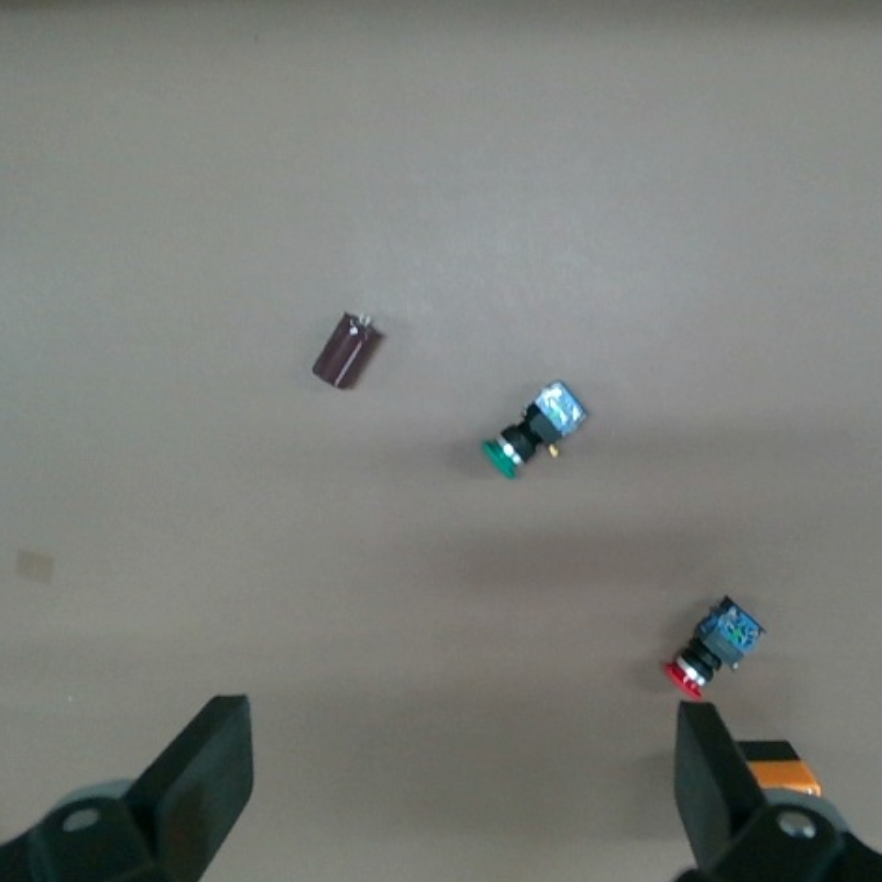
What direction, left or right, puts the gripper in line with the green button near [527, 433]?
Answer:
Looks like right.
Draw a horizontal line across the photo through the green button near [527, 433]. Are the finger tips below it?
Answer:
Yes.
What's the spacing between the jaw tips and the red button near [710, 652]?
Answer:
Close to 43.7 cm.
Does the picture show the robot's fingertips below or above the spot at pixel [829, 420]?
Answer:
In the picture, the robot's fingertips are below the spot at pixel [829, 420].
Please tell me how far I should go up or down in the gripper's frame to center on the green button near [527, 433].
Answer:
Just 3.0 cm up.
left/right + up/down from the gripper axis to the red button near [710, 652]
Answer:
Move 16.3 cm right and 14.0 cm down.
